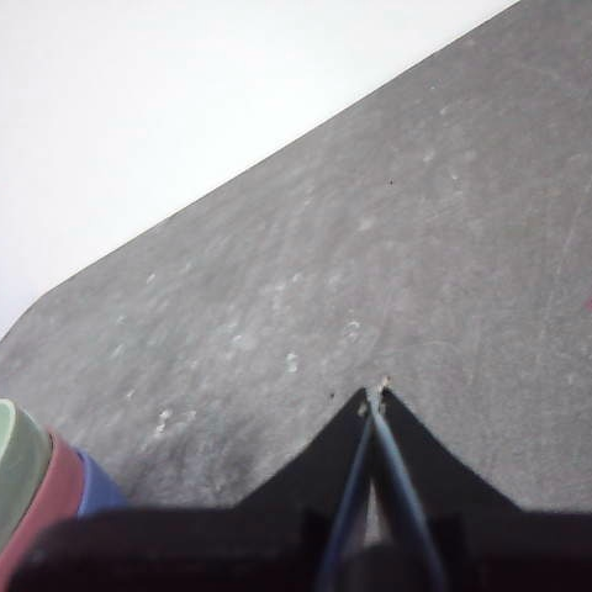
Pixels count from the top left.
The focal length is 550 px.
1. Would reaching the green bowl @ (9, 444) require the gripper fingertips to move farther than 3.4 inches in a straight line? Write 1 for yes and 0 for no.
1
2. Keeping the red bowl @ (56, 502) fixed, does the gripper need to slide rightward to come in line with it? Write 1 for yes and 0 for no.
0
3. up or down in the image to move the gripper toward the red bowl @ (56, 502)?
down
